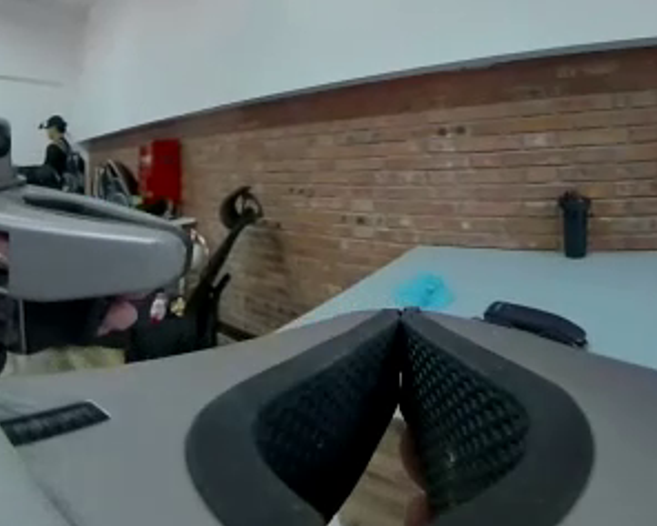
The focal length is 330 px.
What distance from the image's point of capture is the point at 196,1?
1667mm

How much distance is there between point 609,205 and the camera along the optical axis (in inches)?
33.04

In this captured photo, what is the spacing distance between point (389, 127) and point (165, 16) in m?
1.993

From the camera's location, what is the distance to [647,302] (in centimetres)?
55.8

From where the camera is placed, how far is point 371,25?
3.351 ft

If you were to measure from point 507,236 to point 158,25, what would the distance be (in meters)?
2.661

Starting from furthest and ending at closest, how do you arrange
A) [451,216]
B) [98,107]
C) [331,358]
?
[98,107]
[451,216]
[331,358]

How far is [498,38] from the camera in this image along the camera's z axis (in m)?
0.774

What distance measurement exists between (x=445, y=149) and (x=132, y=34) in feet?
9.389

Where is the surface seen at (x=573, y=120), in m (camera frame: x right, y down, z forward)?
(0.780, -0.408, 0.820)

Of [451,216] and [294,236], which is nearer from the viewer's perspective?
[451,216]

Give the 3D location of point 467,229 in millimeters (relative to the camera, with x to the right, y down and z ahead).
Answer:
(498, -102, 1163)

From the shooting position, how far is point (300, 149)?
5.093 feet

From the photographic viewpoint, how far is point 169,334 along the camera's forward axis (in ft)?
4.713

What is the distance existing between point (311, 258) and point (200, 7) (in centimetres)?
164.6

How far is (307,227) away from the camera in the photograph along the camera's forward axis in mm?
1642

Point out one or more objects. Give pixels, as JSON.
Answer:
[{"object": "telephone", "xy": [533, 325]}]

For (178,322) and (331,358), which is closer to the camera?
(331,358)
